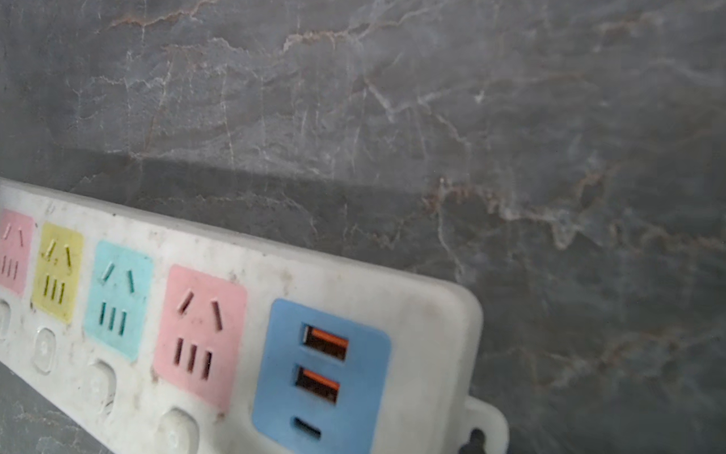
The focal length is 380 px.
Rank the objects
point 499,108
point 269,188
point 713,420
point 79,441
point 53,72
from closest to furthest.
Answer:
point 713,420 < point 499,108 < point 269,188 < point 79,441 < point 53,72

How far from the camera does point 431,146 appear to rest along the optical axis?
4.64 inches

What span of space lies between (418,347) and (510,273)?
41 millimetres

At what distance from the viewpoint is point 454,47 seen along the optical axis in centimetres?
11.9

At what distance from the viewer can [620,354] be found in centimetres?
9.4

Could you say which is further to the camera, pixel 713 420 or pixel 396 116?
pixel 396 116

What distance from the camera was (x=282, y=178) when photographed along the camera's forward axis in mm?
139

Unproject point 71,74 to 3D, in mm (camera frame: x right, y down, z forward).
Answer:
(-168, -82, 207)

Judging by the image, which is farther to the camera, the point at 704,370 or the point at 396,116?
the point at 396,116

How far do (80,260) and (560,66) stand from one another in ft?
0.538

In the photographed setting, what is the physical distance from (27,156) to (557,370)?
0.968ft

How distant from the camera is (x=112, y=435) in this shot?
109 millimetres

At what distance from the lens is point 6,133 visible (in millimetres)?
234

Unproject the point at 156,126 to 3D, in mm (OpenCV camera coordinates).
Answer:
(-97, -43, 171)

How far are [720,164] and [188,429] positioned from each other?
0.138 meters

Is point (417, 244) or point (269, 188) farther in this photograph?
point (269, 188)

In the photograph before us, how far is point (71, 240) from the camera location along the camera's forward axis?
13.4cm

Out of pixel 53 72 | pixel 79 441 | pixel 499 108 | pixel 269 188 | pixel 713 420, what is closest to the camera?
pixel 713 420

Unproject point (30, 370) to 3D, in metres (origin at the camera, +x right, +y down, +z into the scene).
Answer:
(-0.135, 0.054, 0.135)

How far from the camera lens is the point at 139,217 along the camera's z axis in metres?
0.120

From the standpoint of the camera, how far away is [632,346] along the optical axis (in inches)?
3.66

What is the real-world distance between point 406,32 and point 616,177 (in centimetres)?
7.1

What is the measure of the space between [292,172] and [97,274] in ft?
0.255
